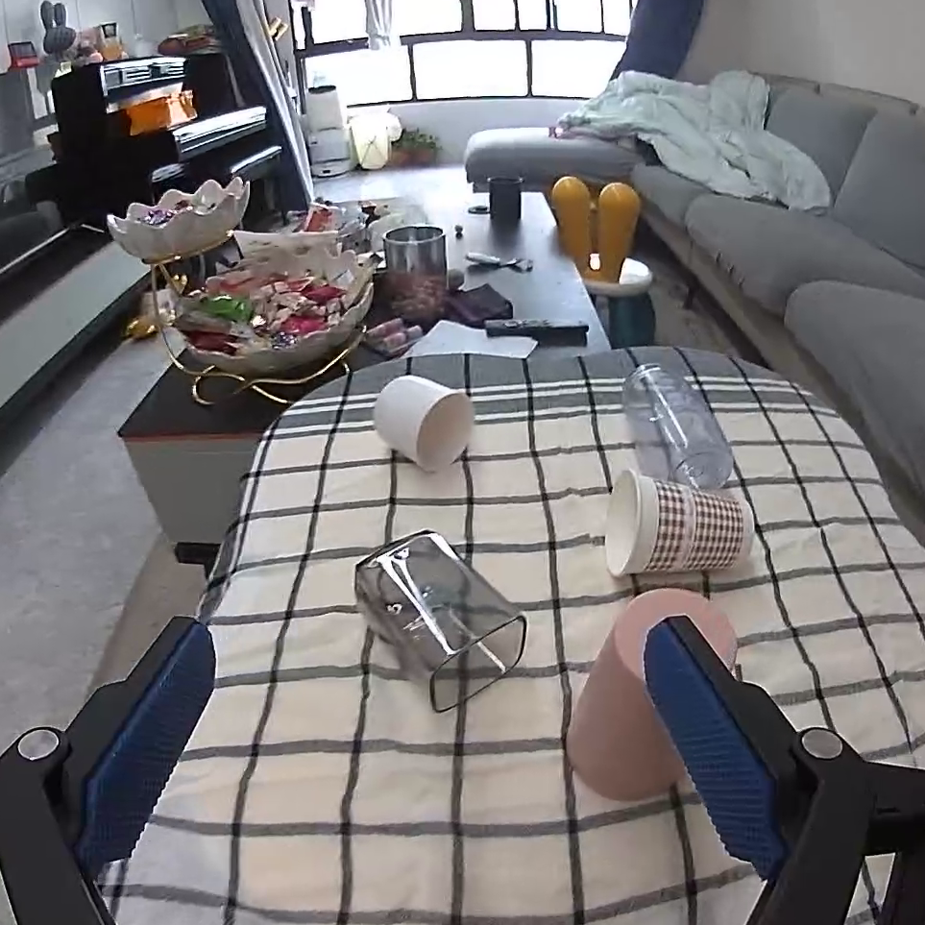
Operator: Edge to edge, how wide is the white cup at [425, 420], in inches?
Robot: 3.4 inches
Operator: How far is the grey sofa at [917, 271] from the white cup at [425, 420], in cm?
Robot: 163.5 centimeters
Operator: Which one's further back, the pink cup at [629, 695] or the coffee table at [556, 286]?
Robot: the coffee table
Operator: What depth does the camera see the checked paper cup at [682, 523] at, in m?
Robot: 0.354 meters
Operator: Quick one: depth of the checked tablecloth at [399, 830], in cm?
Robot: 26.5 centimeters
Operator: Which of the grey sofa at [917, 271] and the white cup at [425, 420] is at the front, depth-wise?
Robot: the white cup
